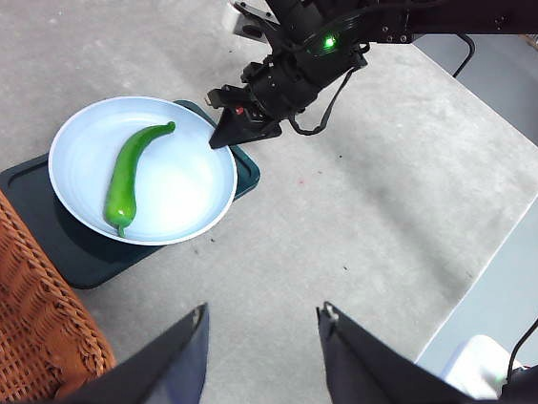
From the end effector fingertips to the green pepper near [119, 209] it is 14 in.
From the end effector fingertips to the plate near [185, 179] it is 16 in.
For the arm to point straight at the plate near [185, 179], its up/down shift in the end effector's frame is 2 in down.
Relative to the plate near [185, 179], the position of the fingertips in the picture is lower.
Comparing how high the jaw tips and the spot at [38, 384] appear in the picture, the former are higher.
